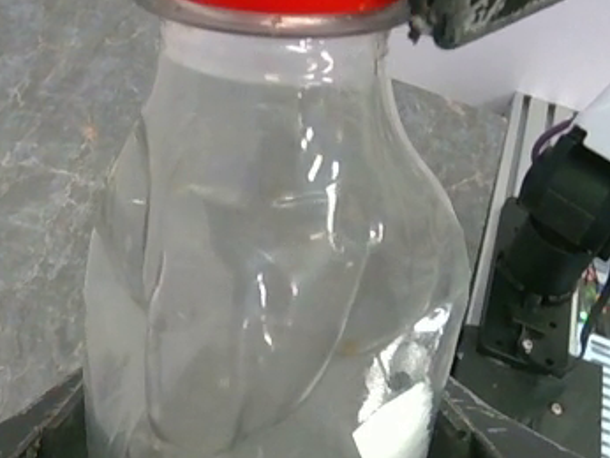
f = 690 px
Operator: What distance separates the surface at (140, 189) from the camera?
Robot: 3.4 in
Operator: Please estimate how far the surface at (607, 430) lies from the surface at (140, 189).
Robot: 20.1 in
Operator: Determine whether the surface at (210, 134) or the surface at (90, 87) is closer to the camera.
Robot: The surface at (210, 134)
